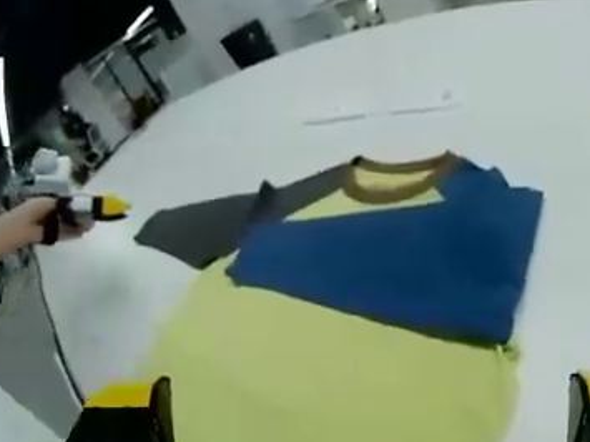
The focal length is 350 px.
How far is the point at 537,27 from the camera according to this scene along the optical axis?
0.502 m

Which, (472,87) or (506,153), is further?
(472,87)

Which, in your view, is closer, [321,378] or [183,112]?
[321,378]

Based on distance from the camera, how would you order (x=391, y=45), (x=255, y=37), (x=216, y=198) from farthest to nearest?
(x=255, y=37) > (x=391, y=45) > (x=216, y=198)

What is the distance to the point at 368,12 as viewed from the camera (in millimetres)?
3261

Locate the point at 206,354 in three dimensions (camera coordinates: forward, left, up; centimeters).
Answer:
(33.2, 9.4, -13.2)

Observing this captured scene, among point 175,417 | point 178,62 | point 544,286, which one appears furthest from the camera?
point 178,62

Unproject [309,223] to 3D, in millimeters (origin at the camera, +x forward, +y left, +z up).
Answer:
(392, -16, -3)

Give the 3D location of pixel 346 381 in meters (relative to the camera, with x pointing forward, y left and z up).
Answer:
(0.237, -0.034, -0.117)

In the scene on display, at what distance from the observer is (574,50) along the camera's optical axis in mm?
388

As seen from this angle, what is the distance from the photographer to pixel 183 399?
30.4 centimetres

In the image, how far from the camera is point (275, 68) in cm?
114.4

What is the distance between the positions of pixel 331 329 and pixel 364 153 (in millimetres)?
253

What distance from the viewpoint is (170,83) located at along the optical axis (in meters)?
2.093

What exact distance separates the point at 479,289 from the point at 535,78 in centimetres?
35.9

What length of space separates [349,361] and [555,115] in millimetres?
351

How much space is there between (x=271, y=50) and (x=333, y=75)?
2.336m

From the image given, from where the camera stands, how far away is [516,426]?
0.150m

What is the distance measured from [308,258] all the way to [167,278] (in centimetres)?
24.3

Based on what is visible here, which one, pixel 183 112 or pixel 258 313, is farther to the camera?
pixel 183 112

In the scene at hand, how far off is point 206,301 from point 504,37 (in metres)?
0.686

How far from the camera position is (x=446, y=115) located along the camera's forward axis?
0.418 metres

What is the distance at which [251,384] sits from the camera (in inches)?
10.95
